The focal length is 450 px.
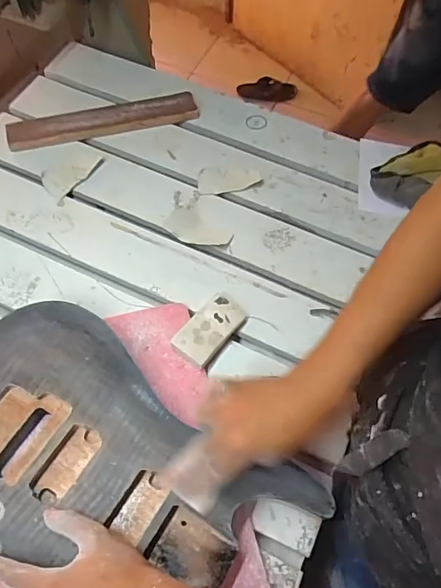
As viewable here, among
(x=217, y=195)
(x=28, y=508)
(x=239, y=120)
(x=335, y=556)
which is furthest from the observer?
(x=239, y=120)

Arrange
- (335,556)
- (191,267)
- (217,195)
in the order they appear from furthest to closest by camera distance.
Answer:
(217,195)
(191,267)
(335,556)

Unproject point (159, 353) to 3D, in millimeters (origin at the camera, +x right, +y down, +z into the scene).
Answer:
(-76, 76, 559)

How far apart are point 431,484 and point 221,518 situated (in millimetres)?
199

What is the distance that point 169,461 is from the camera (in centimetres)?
44.9

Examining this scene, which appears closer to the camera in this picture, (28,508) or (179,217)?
(28,508)

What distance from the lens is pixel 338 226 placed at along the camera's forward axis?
68.5cm

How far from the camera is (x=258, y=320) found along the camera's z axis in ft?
1.965

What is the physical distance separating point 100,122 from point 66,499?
1.864 ft

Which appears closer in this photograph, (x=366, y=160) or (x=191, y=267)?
(x=191, y=267)

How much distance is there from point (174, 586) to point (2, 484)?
206mm

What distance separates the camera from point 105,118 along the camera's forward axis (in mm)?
739

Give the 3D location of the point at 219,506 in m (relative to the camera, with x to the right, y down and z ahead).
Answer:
(-0.002, 0.212, 0.433)

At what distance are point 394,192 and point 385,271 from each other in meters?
0.321

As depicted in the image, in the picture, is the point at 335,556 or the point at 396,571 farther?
the point at 335,556

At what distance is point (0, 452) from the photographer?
0.460m

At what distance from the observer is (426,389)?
1.236 ft

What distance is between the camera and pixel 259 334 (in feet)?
1.938

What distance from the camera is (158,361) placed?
21.78 inches

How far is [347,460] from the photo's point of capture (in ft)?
1.478

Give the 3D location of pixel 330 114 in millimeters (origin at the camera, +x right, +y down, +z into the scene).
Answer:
(462, -750, 1982)

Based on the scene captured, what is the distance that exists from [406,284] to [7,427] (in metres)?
0.430

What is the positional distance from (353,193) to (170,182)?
28.3 cm
